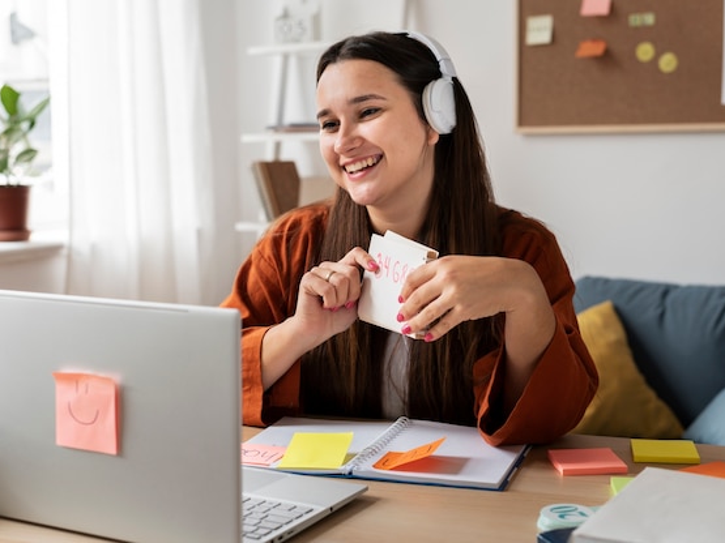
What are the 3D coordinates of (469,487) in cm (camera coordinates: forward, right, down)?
(123, 13, 26)

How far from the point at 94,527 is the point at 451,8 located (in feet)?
8.03

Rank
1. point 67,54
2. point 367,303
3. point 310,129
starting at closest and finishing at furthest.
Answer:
1. point 367,303
2. point 67,54
3. point 310,129

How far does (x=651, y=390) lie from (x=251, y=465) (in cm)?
160

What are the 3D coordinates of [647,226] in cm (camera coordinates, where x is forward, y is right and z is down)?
(300, 84, -13)

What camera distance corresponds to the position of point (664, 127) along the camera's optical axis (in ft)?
9.60

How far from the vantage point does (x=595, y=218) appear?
3.06 meters

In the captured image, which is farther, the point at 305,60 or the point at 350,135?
the point at 305,60

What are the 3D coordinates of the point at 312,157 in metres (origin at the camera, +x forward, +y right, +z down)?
(3.41, -0.17, -0.38)

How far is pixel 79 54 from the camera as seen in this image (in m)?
2.72

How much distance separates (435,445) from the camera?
4.49 ft

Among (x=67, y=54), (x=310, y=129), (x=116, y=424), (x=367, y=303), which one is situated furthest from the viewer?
(x=310, y=129)

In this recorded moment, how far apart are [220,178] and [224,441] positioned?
102 inches

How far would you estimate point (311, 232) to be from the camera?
70.5 inches

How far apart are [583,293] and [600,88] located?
2.02 feet

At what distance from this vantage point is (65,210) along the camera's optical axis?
302cm

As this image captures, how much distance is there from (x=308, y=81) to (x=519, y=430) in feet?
7.31

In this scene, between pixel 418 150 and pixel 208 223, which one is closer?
pixel 418 150

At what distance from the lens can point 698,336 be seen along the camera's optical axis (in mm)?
2667

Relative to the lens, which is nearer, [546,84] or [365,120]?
[365,120]

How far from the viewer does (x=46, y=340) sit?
1050 mm

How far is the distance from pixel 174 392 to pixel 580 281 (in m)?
2.12

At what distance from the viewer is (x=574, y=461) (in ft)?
4.31
